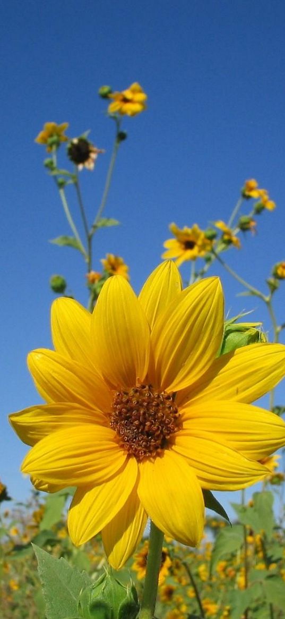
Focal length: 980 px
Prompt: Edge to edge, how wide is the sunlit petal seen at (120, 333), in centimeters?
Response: around 1.9 cm

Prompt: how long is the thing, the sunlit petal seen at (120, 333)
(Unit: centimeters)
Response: around 3.7 cm

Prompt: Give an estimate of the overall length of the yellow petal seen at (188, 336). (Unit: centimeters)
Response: around 4.0 cm

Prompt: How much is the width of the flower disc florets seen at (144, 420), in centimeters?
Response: around 2.4 cm

